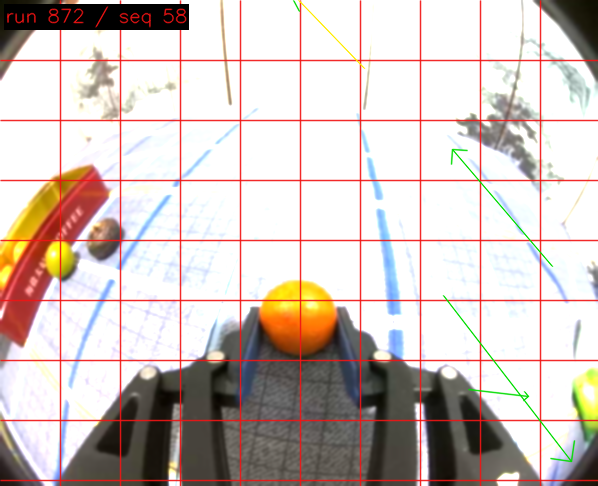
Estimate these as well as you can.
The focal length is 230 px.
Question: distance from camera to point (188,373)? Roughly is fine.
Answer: around 6 centimeters

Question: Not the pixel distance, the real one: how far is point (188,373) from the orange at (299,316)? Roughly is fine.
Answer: around 5 centimeters

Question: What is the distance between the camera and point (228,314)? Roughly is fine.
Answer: around 13 centimeters

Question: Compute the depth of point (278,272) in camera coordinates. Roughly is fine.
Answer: around 15 centimeters

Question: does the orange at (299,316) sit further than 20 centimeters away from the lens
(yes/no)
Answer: no

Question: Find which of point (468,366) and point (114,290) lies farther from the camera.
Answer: point (114,290)

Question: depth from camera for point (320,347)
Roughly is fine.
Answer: around 10 centimeters

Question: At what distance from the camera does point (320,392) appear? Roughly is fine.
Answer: around 10 centimeters

